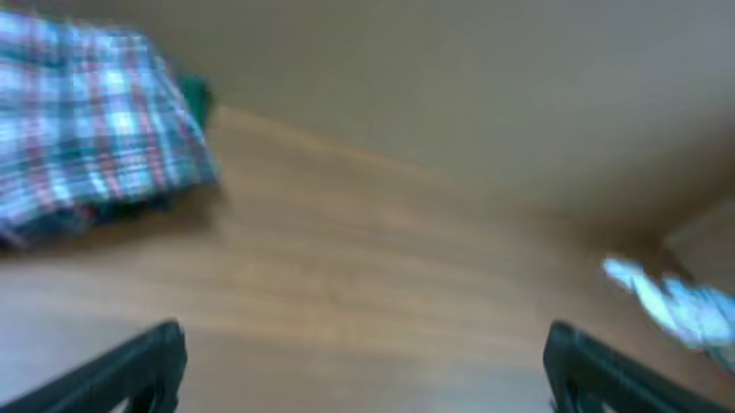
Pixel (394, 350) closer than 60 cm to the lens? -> Yes.
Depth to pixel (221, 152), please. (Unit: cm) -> About 50.2 cm.
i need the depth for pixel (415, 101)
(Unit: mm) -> About 609 mm.
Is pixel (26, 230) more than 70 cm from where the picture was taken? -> No.
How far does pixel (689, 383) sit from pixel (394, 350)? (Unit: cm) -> About 51.3 cm.
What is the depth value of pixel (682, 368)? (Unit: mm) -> About 590 mm.
